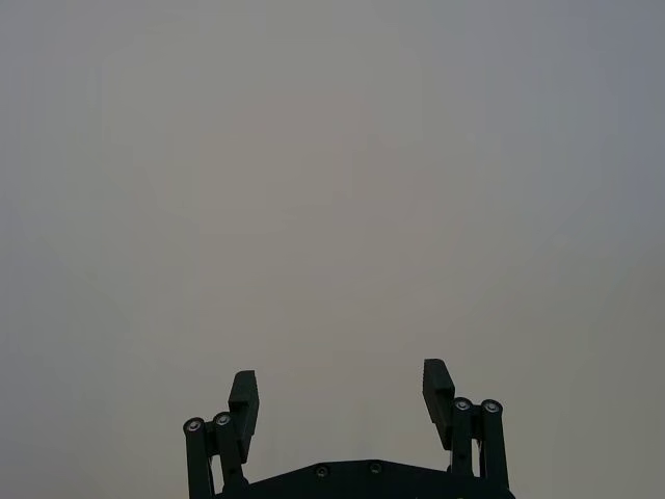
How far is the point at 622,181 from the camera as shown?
371 millimetres

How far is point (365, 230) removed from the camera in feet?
1.217

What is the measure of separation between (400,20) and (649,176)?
26.8 centimetres

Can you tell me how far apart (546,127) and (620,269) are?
15.0cm

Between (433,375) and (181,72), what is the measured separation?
0.339 metres

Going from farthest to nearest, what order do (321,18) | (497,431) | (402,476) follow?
1. (321,18)
2. (497,431)
3. (402,476)

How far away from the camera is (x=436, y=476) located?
0.112 metres

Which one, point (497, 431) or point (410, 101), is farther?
point (410, 101)

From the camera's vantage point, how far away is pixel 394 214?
37.1 cm

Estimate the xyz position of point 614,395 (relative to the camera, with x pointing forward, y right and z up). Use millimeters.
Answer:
(386, 271, -139)

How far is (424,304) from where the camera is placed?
37.6 centimetres

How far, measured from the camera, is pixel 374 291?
14.74 inches

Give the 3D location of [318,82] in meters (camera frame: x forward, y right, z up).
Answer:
(0.362, -0.010, 0.149)

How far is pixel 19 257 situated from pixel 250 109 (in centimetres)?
24.9

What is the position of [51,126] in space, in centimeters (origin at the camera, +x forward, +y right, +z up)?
(36.3, -25.0, 11.1)

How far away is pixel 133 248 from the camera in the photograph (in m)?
0.369

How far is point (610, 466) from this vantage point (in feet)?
1.283

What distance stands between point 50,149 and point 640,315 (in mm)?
565

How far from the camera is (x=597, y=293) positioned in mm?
379

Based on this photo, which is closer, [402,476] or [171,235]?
[402,476]

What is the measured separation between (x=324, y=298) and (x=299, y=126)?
0.514 feet

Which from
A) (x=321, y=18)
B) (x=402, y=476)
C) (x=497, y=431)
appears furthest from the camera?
(x=321, y=18)
